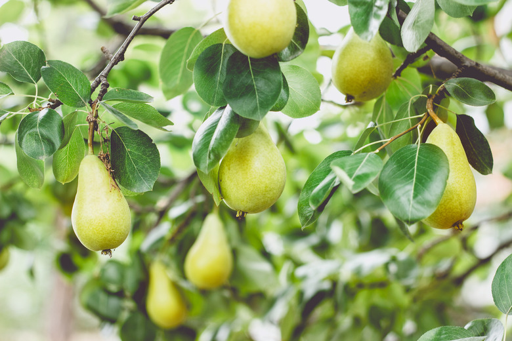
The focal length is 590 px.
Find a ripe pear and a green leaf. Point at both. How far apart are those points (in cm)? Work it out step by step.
Ripe pear: pixel (455, 183), depth: about 53.5 cm
Green leaf: pixel (413, 181), depth: about 49.7 cm
Offset across the image: about 4.8 cm
Depth offset = 53.5 - 49.7 = 3.8 cm
Straight-line distance = sqrt(offset across the image^2 + depth offset^2) = sqrt(4.8^2 + 3.8^2) = 6.1 cm
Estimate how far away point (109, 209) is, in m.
0.566
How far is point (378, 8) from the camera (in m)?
0.529
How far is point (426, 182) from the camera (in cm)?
49.5
